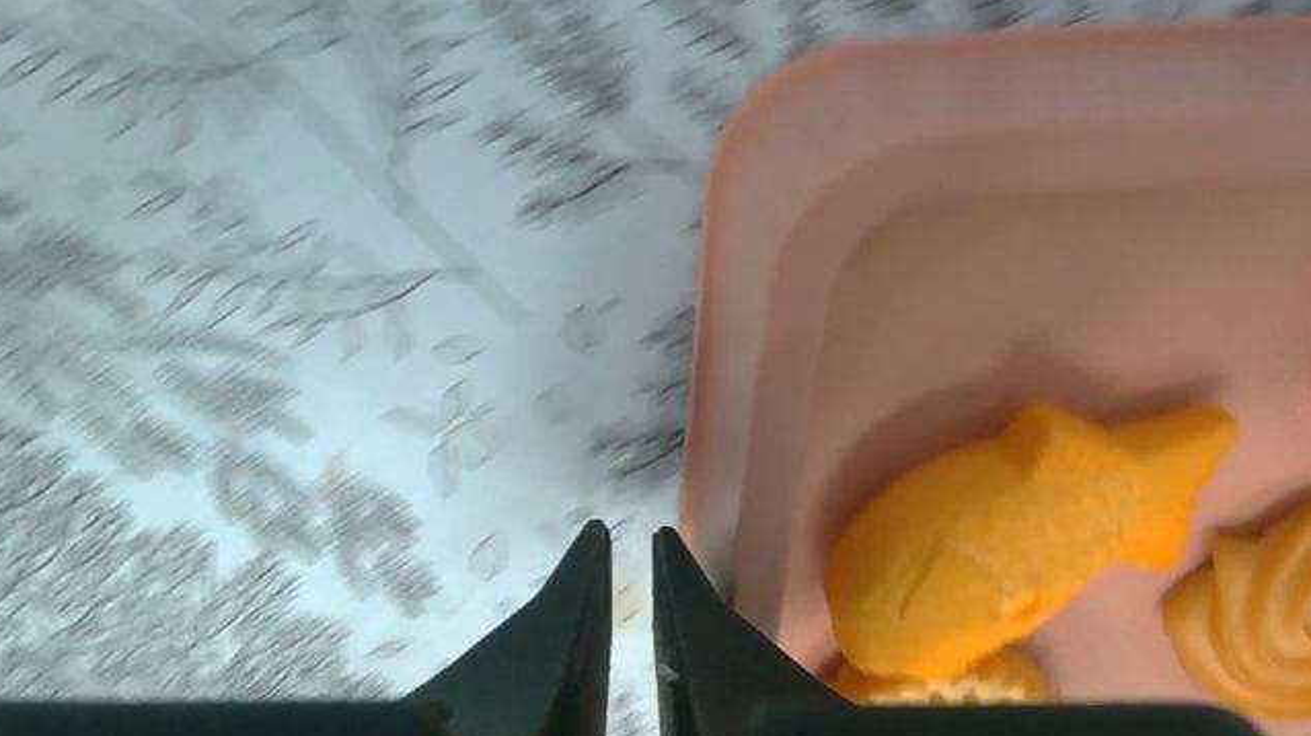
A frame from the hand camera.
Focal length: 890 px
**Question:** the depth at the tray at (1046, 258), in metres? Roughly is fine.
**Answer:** About 0.13 m

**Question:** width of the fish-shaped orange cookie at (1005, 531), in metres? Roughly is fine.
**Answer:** About 0.03 m

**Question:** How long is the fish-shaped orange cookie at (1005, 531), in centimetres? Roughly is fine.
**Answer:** About 7 cm

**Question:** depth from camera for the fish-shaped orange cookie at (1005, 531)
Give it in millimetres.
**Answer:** About 131 mm

